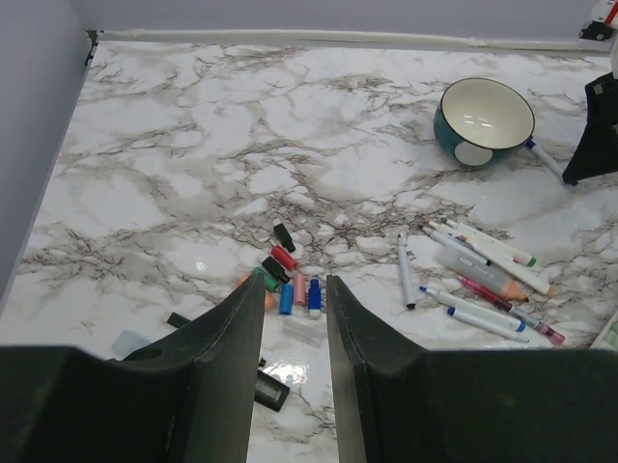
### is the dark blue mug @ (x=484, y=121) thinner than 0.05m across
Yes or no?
no

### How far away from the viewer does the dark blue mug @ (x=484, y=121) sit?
roughly 50.2cm

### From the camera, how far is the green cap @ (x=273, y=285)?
roughly 39.0cm

